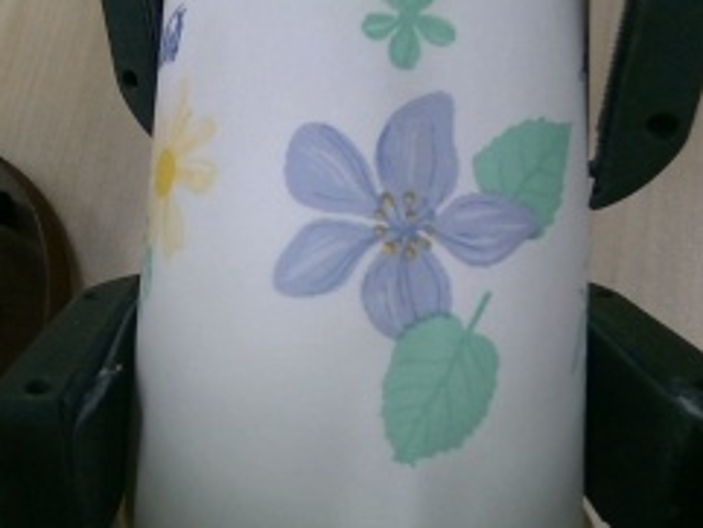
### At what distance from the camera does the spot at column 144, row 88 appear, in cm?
It's 9.5 cm away.

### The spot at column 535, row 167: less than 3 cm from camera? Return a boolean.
false

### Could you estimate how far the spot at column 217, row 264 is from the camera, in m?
It's 0.059 m away.

